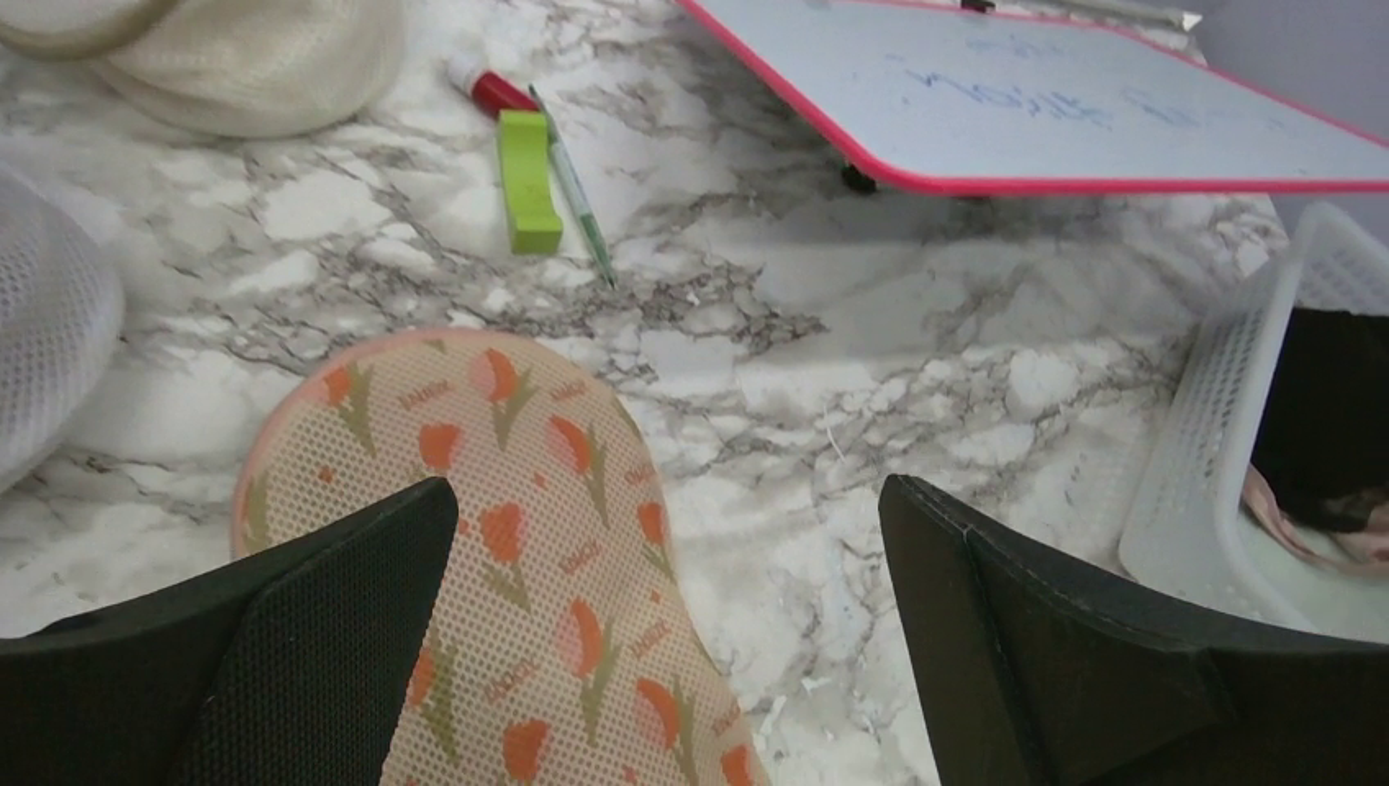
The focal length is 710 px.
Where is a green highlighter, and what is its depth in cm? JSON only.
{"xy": [523, 131], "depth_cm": 38.9}
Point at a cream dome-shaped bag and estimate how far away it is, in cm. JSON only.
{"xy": [233, 66], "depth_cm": 31.5}
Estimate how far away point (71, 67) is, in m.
0.336
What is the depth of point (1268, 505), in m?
0.491
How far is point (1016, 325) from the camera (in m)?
0.508
